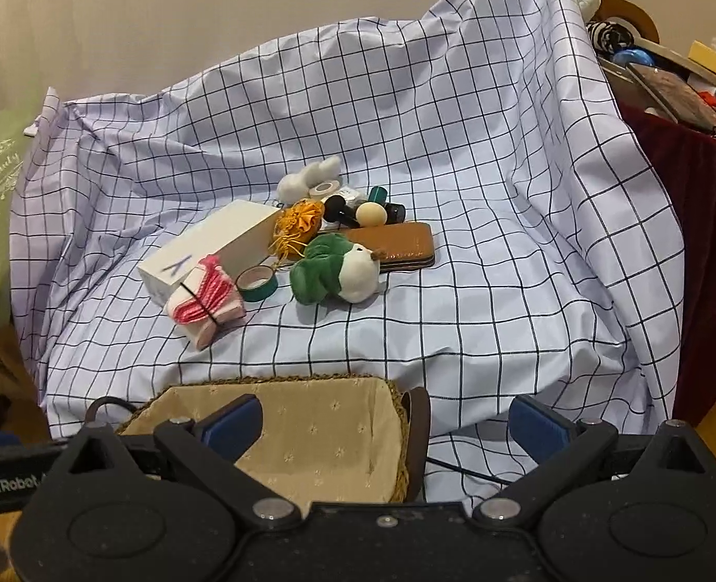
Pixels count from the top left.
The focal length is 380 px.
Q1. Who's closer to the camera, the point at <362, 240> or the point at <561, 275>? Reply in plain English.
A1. That would be the point at <561, 275>.

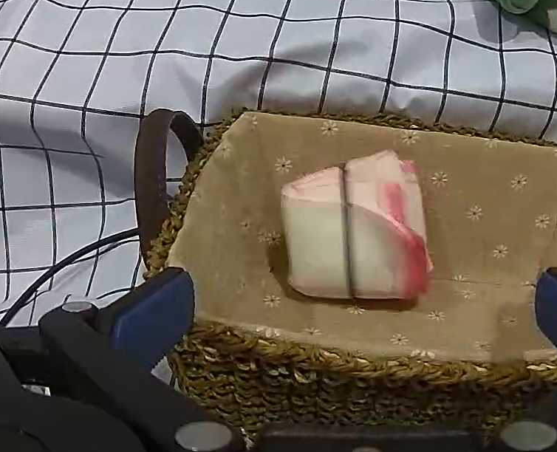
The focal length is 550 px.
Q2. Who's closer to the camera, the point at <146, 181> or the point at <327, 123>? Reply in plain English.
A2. That would be the point at <146, 181>.

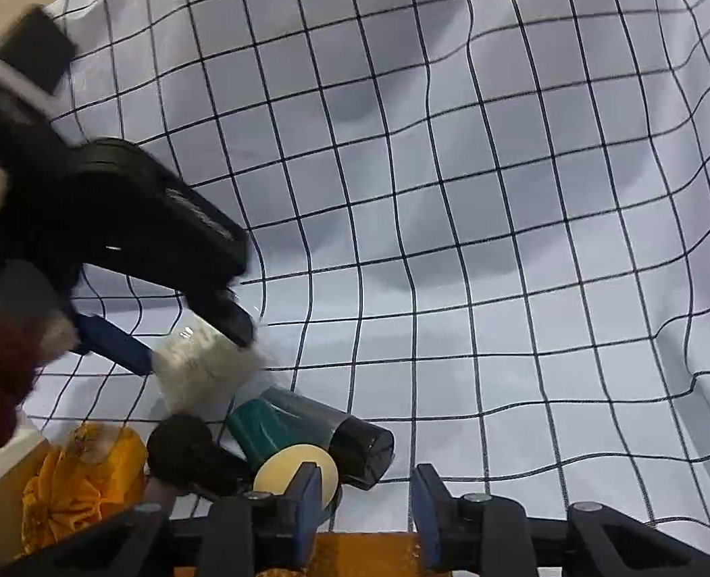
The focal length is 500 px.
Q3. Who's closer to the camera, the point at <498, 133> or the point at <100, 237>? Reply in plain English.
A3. That would be the point at <100, 237>.

